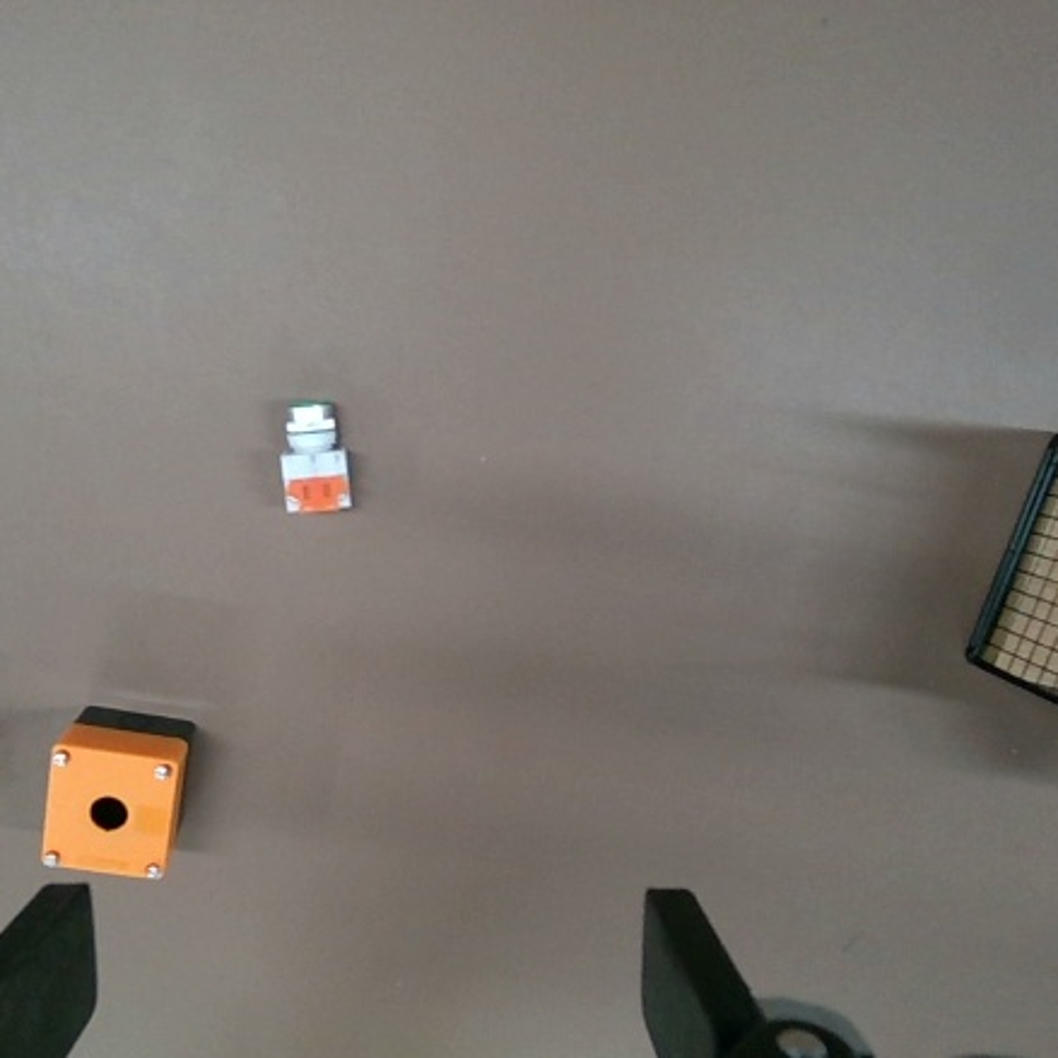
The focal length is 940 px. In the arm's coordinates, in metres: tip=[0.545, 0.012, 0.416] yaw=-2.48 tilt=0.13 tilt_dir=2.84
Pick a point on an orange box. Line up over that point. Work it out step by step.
Orange box: at (112, 801)
Going straight down, the gripper lands at: (357, 555)
Error right in the picture ≈ -0.150 m
Error up in the picture ≈ -0.136 m
Picture right, in the arm's axes = (cos(yaw), sin(yaw)) = (cos(-2.48), sin(-2.48)) = (-0.789, -0.614)
Picture up, in the arm's axes = (-sin(yaw), cos(yaw)) = (0.614, -0.789)
Move = error right × picture right + error up × picture up = -0.150 × (-0.789, -0.614) + (-0.136) × (0.614, -0.789) = (0.035, 0.199) m
Goal = tip + move = (0.545, 0.012) + (0.035, 0.199) = (0.580, 0.211) m
Distance to move = √(0.035² + 0.199²) = 0.202 m
Lined up already (within 0.02 m)? 0.202 ≥ 0.02, so no
